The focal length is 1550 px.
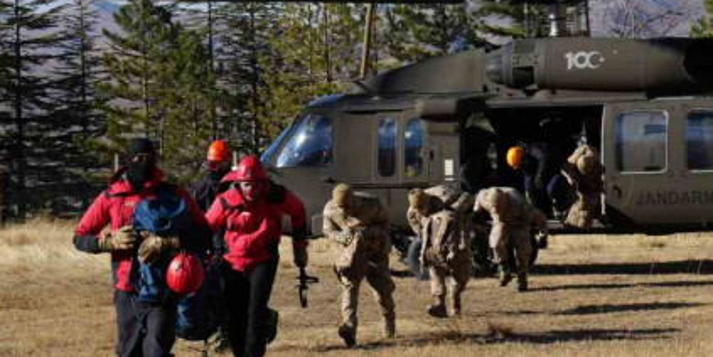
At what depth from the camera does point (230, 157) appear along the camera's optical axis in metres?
14.9

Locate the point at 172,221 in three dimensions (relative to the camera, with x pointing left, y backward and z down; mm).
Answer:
(1151, -9853, 272)

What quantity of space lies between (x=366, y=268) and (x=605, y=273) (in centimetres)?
852

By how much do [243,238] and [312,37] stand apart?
5962 cm

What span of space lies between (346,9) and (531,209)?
51.7 m

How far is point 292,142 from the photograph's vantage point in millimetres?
22546

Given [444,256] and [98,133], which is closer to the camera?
[444,256]

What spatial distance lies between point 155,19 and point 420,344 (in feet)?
220

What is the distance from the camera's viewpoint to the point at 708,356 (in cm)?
1372

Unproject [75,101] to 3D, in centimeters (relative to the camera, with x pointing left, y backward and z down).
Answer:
(1447, -8140, -395)

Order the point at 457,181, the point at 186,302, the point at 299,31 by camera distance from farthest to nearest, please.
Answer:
1. the point at 299,31
2. the point at 457,181
3. the point at 186,302

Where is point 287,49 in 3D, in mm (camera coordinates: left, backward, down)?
(3165, -72027, -5950)

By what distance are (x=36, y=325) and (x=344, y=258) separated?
5.02 meters

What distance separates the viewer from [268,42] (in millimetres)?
77282

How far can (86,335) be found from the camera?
56.0 ft

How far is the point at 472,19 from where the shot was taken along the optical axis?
7272 cm

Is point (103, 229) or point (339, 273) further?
point (339, 273)

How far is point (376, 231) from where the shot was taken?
1520cm

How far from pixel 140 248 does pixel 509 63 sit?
1213 cm

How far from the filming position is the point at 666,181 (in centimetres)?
2070

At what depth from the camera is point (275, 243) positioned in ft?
41.5

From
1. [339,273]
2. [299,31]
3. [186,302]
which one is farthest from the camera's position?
[299,31]

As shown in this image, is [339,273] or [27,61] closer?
[339,273]
